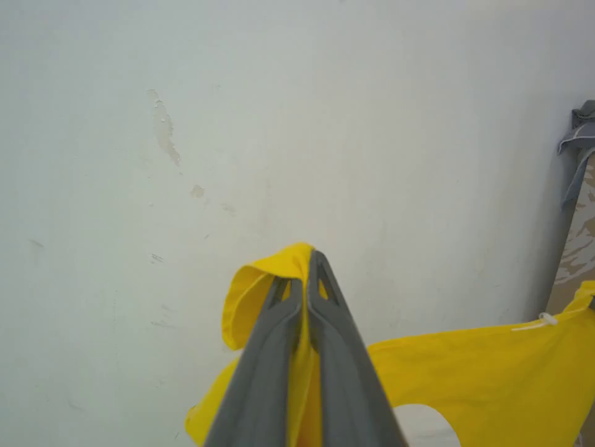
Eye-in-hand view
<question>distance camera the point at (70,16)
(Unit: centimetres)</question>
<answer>It's roughly 31.2 cm from the lens.</answer>
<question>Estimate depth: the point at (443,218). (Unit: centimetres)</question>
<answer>It's 57.0 cm away.</answer>
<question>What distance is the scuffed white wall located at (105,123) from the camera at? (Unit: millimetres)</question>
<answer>346 mm.</answer>
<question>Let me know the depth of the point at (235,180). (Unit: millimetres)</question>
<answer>About 413 mm from the camera.</answer>
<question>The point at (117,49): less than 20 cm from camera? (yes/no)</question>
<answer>No</answer>
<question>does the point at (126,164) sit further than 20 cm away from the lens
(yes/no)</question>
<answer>Yes</answer>
